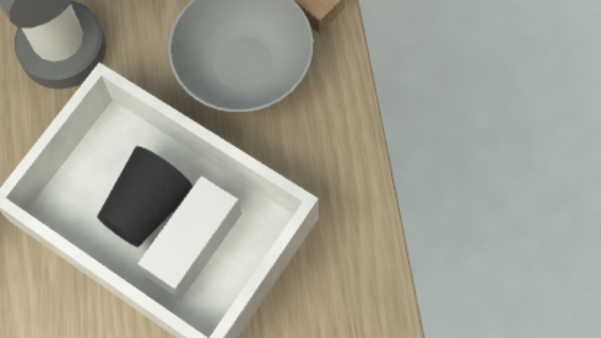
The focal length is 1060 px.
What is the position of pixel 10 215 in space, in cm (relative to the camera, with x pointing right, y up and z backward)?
(-31.9, -5.2, -114.7)

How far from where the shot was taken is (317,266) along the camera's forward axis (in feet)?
3.921

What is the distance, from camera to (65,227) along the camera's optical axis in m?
1.212

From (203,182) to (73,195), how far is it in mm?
169

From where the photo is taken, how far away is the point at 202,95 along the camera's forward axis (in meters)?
1.236

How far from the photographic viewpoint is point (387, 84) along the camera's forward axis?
2.243 metres

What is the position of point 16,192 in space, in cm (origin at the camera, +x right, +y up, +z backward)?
(-31.8, -2.7, -116.7)

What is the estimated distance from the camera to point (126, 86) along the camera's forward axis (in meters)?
1.191

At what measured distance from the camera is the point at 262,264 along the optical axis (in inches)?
44.07

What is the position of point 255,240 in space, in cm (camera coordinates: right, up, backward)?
(-5.1, -8.0, -120.3)

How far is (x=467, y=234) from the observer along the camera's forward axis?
213.2 centimetres

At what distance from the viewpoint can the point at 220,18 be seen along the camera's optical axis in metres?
1.281

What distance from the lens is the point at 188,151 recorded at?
1240mm
